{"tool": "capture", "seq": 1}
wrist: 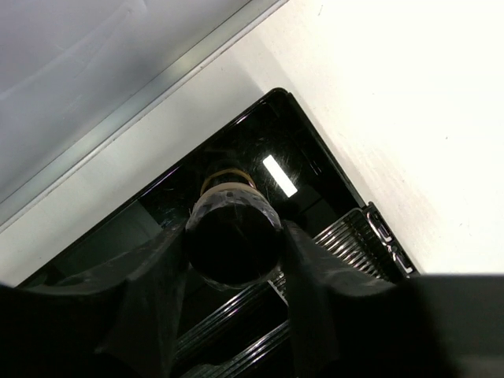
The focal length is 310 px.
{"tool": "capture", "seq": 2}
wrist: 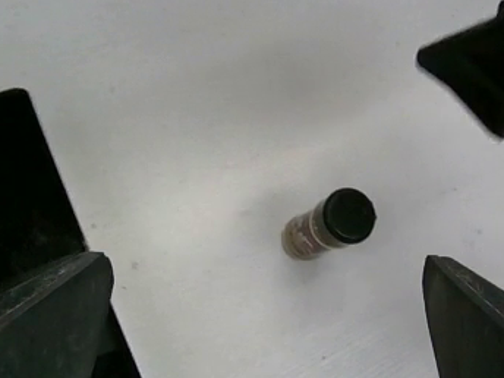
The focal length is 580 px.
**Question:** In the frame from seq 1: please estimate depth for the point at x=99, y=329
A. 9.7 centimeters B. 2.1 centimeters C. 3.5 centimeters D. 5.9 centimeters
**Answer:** D

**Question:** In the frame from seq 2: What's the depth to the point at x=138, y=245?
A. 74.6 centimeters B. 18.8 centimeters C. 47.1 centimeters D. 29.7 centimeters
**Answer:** C

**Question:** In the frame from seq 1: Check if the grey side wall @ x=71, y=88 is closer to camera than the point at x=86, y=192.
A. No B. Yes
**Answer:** B

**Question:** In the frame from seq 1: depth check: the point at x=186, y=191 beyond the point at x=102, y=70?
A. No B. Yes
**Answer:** B

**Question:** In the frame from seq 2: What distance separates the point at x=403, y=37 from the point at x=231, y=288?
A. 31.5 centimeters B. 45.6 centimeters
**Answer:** A

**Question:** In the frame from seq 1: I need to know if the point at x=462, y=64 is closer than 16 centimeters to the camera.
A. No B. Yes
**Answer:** A

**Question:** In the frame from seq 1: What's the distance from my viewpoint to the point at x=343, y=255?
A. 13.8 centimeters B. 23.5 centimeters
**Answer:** B

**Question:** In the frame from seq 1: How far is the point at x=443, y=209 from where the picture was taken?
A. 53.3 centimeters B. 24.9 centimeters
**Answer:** B

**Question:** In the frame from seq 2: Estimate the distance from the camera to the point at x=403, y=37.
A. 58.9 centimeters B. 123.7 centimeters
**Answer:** A

